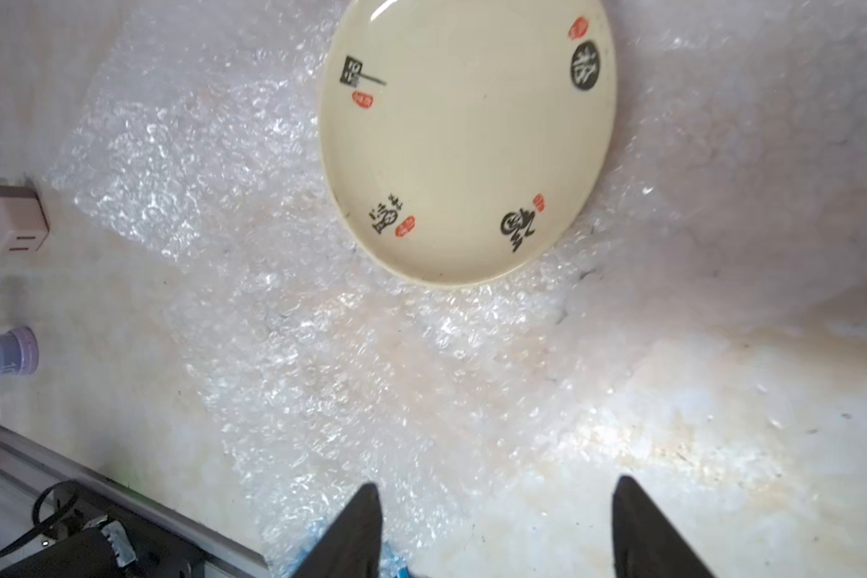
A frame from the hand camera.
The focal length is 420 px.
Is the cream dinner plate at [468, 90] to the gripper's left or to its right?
With respect to the fingers, the cream dinner plate at [468, 90] is located on the left.
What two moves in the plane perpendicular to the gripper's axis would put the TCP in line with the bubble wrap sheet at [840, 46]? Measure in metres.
The sideways and vertical offset from the gripper's axis to the bubble wrap sheet at [840, 46] is 0.126 m right and 0.090 m up.
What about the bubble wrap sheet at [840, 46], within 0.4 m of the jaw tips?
Yes
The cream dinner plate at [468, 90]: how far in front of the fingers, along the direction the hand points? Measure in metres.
Along the tool axis, the cream dinner plate at [468, 90] sits beyond the tool tip by 0.157 m.
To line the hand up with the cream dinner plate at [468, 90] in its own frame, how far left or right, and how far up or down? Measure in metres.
The sideways and vertical offset from the gripper's axis to the cream dinner plate at [468, 90] is 0.012 m left and 0.072 m up.
